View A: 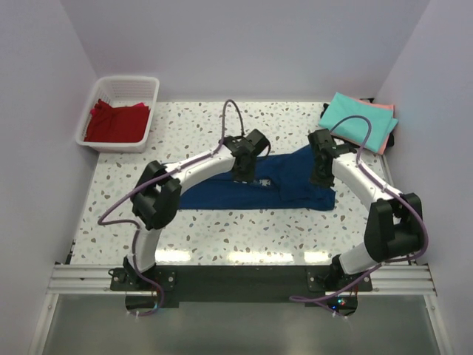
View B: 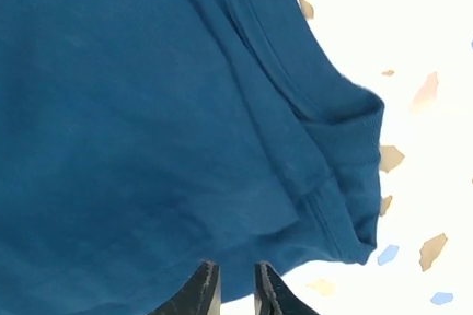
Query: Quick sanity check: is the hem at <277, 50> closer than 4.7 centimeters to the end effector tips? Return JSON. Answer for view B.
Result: {"answer": false}
